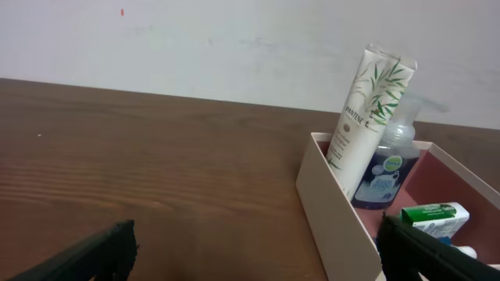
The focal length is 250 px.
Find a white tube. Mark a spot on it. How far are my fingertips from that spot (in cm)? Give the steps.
Where the fingertips would meet: pixel (249, 230), depth ~ 9.5 cm
White tube: pixel (386, 69), depth ~ 24.5 cm
Ahead = object depth - fingertip depth = 24.5 - 9.5 = 15.0 cm
Right of the fingertips ~ 13.1 cm
Down from the fingertips ~ -10.3 cm
Straight-line distance = sqrt(ahead**2 + right**2 + down**2) = sqrt(15.0**2 + 13.1**2 + (-10.3)**2) = 22.4 cm
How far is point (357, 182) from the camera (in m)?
0.306
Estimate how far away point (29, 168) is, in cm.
33.3
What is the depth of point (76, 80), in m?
0.561
